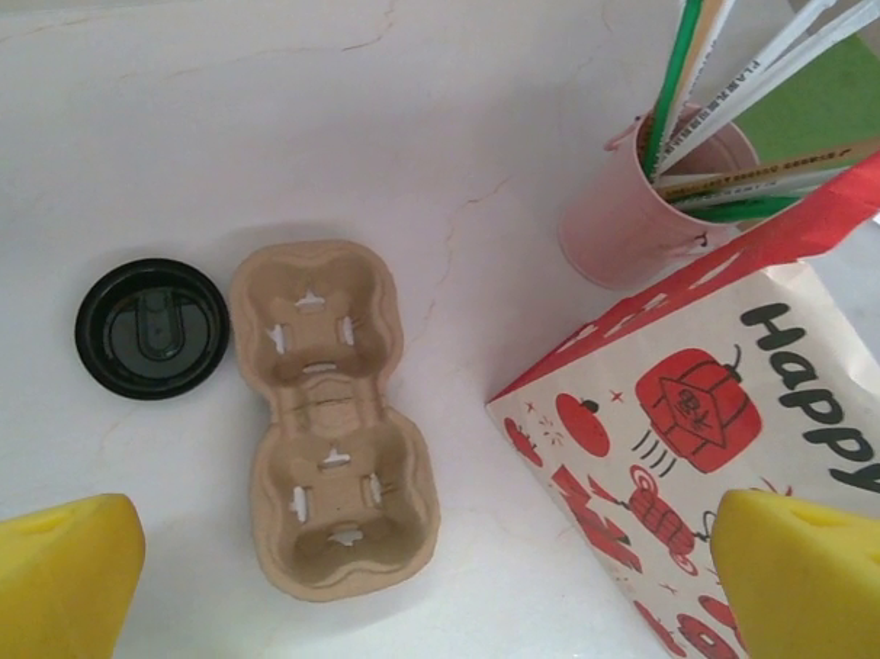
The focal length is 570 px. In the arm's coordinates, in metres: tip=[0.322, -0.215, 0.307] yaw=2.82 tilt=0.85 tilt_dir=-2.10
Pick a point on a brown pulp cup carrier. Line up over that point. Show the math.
Brown pulp cup carrier: pixel (346, 514)
Where the gripper would land: (323, 531)
Gap right in the image: about 0.014 m
Gap up in the image: about 0.009 m
Image right, in the arm's axes = (cos(yaw), sin(yaw)) = (cos(2.82), sin(2.82)) = (-0.949, 0.316)
Image up, in the arm's axes = (-sin(yaw), cos(yaw)) = (-0.316, -0.949)
Move = gap right * image right + gap up * image up = 0.014 * (-0.949, 0.316) + 0.009 * (-0.316, -0.949) = (-0.016, -0.004) m
New position = tip + move = (0.322, -0.215) + (-0.016, -0.004) = (0.306, -0.219) m
Distance to move = sqrt((-0.016)^2 + (-0.004)^2) = 0.016 m
Lined up before moving (within 0.02 m)? 0.016 < 0.02, so yes
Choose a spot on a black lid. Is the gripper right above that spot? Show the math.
Black lid: pixel (151, 321)
Where the gripper would land: (323, 531)
Gap right in the image: about -0.117 m
Gap up in the image: about 0.127 m
Image right, in the arm's axes = (cos(yaw), sin(yaw)) = (cos(2.82), sin(2.82)) = (-0.949, 0.316)
Image up, in the arm's axes = (-sin(yaw), cos(yaw)) = (-0.316, -0.949)
Move = gap right * image right + gap up * image up = -0.117 * (-0.949, 0.316) + 0.127 * (-0.316, -0.949) = (0.071, -0.157) m
New position = tip + move = (0.322, -0.215) + (0.071, -0.157) = (0.393, -0.372) m
Distance to move = sqrt(0.071^2 + (-0.157)^2) = 0.172 m
Lined up (within 0.02 m)? 0.172 >= 0.02, so no
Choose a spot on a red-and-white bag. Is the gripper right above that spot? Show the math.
Red-and-white bag: pixel (726, 379)
Where the gripper would land: (323, 531)
Gap right in the image: about 0.126 m
Gap up in the image: about 0.047 m
Image right, in the arm's axes = (cos(yaw), sin(yaw)) = (cos(2.82), sin(2.82)) = (-0.949, 0.316)
Image up, in the arm's axes = (-sin(yaw), cos(yaw)) = (-0.316, -0.949)
Move = gap right * image right + gap up * image up = 0.126 * (-0.949, 0.316) + 0.047 * (-0.316, -0.949) = (-0.134, -0.005) m
New position = tip + move = (0.322, -0.215) + (-0.134, -0.005) = (0.188, -0.220) m
Distance to move = sqrt((-0.134)^2 + (-0.005)^2) = 0.134 m
Lined up (within 0.02 m)? 0.134 >= 0.02, so no
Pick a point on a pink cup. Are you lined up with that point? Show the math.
Pink cup: pixel (623, 234)
Where the gripper would land: (323, 531)
Gap right in the image: about 0.192 m
Gap up in the image: about 0.189 m
Image right, in the arm's axes = (cos(yaw), sin(yaw)) = (cos(2.82), sin(2.82)) = (-0.949, 0.316)
Image up, in the arm's axes = (-sin(yaw), cos(yaw)) = (-0.316, -0.949)
Move = gap right * image right + gap up * image up = 0.192 * (-0.949, 0.316) + 0.189 * (-0.316, -0.949) = (-0.242, -0.119) m
New position = tip + move = (0.322, -0.215) + (-0.242, -0.119) = (0.080, -0.334) m
Distance to move = sqrt((-0.242)^2 + (-0.119)^2) = 0.270 m
Lined up (within 0.02 m)? 0.270 >= 0.02, so no
